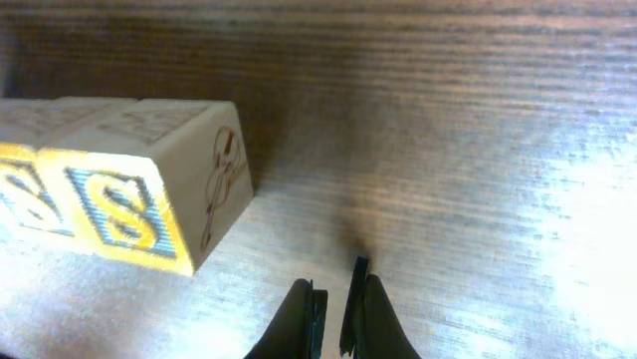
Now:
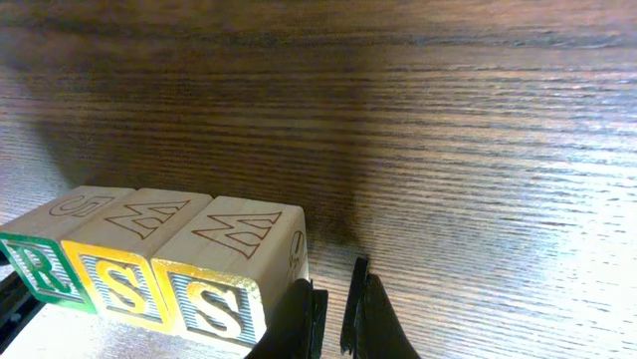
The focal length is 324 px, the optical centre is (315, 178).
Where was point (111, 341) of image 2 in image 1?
[62, 280]
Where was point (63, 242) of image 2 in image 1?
out of view
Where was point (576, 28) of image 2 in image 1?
out of view
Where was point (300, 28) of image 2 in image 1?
out of view
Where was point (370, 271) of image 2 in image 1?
on the gripper
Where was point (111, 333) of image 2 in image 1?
[61, 270]
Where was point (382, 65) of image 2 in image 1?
out of view
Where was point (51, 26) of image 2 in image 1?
out of view
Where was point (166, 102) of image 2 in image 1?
out of view
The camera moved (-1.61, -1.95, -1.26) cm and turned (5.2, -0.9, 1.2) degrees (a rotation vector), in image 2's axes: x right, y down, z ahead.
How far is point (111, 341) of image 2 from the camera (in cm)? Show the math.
Same point in image 1: (62, 280)
Lens distortion: small
Without the rotation = (62, 280) rotated by (-5.2, 0.9, -1.2) degrees = (64, 317)
Shift in x = 64 - 111 = -47 px
Pixels from centre = 64 - 315 = -251 px
Depth = (focal length × move right - pixels from centre × move ahead) / shift = (324 × (-1.61) - (-251) × (-1.26)) / (-47) = (-521.64 - 316.26) / (-47) = -837.9 / (-47) = 17.8 cm
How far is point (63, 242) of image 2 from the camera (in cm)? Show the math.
Same point in image 1: out of view, so can't triangulate
Estimated depth ≈ 8.8 cm
